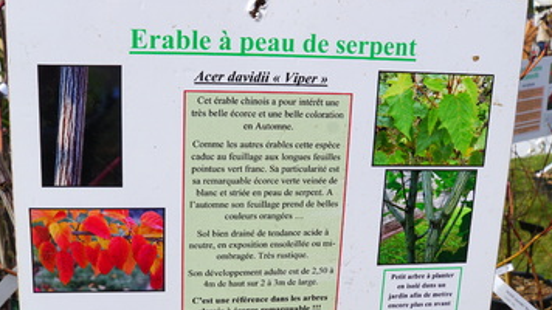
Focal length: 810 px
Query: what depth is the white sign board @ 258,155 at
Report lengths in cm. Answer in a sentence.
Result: The depth is 62.4 centimetres.
